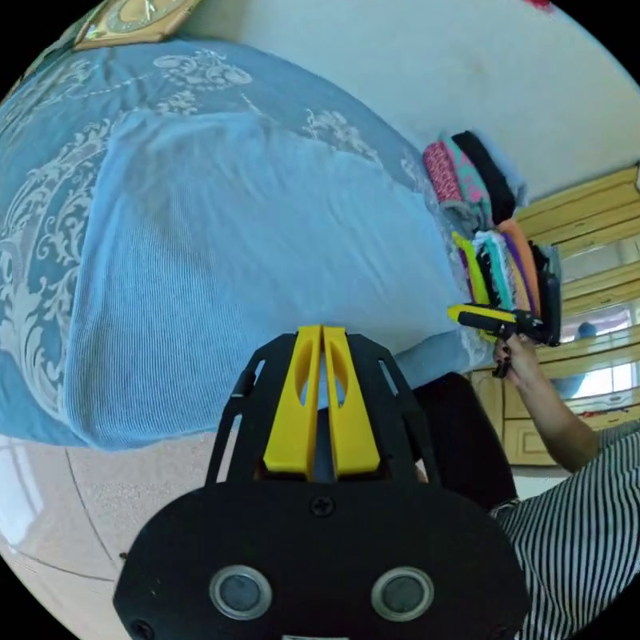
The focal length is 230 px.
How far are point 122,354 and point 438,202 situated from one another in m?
1.35

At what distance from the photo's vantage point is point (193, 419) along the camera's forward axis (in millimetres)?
219

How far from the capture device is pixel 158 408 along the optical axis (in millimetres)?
200

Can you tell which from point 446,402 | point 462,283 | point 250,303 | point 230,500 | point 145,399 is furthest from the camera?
point 462,283

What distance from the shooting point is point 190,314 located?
0.811ft

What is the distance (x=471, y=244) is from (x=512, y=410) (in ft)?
6.23

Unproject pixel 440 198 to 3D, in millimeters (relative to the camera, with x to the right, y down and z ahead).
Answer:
(633, -657, 997)

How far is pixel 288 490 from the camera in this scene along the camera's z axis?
0.05m

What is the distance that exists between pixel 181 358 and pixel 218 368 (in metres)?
0.05

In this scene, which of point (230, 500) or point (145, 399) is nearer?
point (230, 500)

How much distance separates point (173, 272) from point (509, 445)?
287.2 cm

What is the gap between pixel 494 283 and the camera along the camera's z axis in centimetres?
85.6

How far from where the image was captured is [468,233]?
114.8 cm

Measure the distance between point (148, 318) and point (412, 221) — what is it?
78.5 cm

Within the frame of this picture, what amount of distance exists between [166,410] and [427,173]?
1.53 metres

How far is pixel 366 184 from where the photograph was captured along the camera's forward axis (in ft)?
1.89

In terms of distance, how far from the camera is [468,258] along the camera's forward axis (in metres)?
0.94

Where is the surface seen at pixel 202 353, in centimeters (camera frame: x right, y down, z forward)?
(-14.0, 3.8, 24.4)

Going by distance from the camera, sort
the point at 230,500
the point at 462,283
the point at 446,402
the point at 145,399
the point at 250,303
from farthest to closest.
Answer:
the point at 462,283 > the point at 446,402 > the point at 250,303 > the point at 145,399 > the point at 230,500

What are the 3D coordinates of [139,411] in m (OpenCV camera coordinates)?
(-0.201, 0.097, 0.186)

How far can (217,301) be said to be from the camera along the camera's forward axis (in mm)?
271

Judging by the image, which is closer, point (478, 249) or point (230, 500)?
point (230, 500)

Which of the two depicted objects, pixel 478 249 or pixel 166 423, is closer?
pixel 166 423
